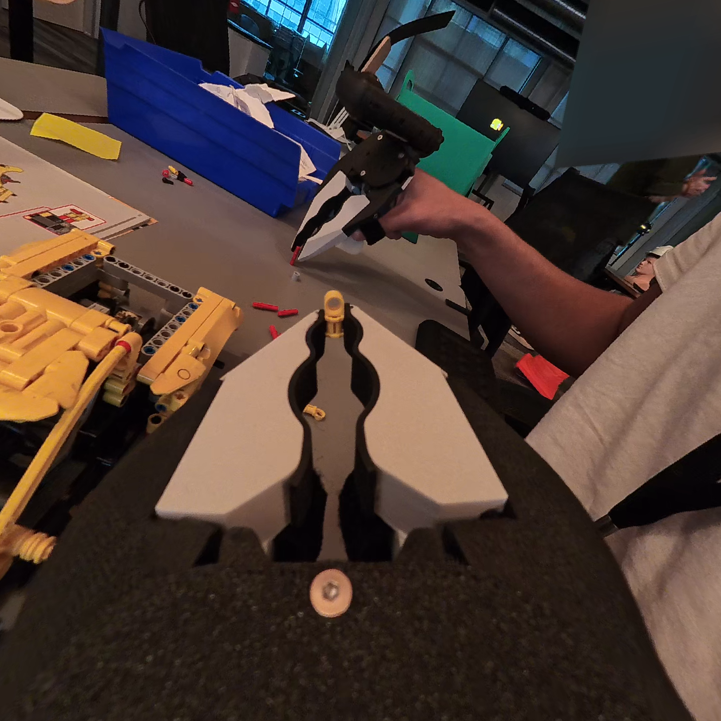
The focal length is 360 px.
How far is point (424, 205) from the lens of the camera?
39.3 centimetres

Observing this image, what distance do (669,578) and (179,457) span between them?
26.3cm

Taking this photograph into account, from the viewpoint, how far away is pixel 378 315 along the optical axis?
16.71 inches

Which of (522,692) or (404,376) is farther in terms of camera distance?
(404,376)

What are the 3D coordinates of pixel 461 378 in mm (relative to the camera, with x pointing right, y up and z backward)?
(100, -17, -364)

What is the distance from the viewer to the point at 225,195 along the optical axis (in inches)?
18.32

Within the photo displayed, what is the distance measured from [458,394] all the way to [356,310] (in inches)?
2.01

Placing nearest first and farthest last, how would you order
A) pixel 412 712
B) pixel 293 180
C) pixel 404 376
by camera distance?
pixel 412 712 → pixel 404 376 → pixel 293 180

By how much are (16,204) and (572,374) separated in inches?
21.11

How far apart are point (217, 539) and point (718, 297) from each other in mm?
344

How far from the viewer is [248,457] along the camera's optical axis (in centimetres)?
7.3

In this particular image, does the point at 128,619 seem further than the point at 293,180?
No

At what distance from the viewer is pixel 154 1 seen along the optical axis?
0.927 meters

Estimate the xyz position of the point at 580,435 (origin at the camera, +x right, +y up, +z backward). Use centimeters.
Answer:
(17.2, -5.8, -29.7)

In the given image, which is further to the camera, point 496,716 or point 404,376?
point 404,376

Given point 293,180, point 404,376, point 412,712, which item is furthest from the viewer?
point 293,180

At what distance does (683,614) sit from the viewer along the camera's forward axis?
0.197m

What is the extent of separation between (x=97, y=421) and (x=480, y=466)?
0.161 metres

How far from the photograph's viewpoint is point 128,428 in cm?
17.3

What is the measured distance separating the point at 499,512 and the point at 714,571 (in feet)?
0.698

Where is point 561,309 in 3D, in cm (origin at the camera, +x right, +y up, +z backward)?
(20.8, 5.4, -38.5)

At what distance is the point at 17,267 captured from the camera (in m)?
0.164

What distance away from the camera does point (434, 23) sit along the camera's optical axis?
1261 millimetres
